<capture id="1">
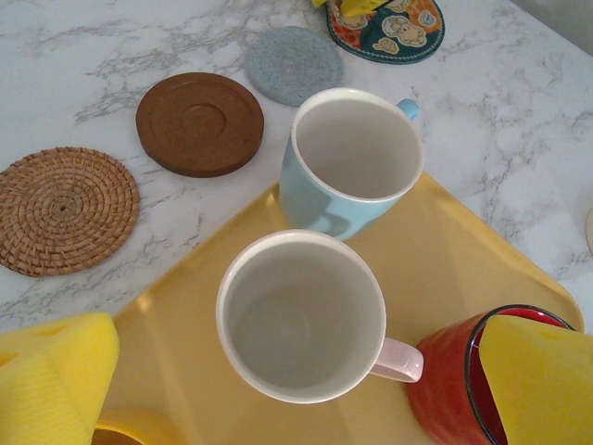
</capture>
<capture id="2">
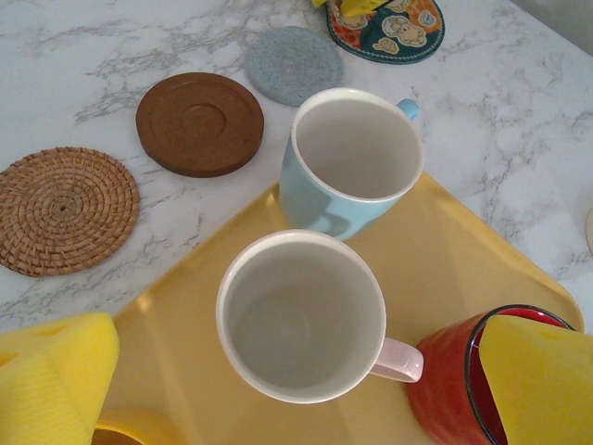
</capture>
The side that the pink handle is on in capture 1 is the right.
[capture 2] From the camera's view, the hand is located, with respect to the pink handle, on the left.
